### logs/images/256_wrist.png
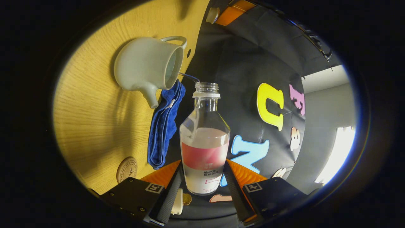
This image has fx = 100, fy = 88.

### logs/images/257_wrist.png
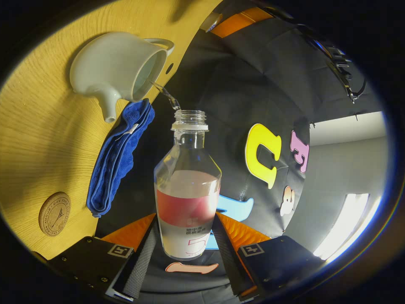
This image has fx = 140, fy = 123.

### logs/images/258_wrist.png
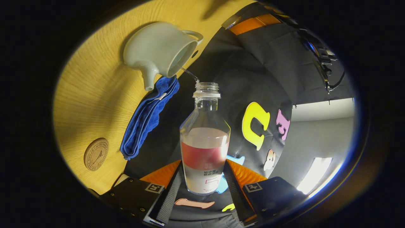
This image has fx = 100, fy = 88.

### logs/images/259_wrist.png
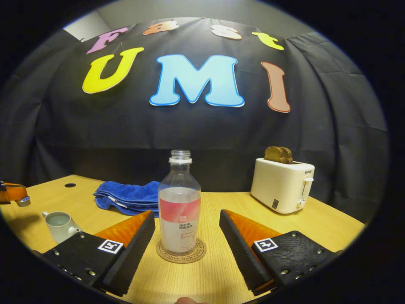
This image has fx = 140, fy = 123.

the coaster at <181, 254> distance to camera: 16.9 cm.
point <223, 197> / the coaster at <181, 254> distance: 34.1 cm.
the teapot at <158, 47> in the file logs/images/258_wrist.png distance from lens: 7.6 cm.
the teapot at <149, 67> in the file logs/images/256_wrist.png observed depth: 8.8 cm.
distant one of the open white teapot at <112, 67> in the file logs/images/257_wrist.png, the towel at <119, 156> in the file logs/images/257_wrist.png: The towel.
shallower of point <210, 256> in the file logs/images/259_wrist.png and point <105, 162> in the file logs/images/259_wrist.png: Point <210, 256> in the file logs/images/259_wrist.png.
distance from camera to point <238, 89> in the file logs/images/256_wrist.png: 56.8 cm.
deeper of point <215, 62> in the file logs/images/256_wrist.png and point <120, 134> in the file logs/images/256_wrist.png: Point <215, 62> in the file logs/images/256_wrist.png.
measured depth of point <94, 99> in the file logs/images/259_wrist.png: 44.7 cm.
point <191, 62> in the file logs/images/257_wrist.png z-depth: 59.7 cm.
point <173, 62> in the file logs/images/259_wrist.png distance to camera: 48.1 cm.
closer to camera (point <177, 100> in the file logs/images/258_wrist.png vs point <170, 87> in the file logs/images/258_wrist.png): Point <170, 87> in the file logs/images/258_wrist.png.
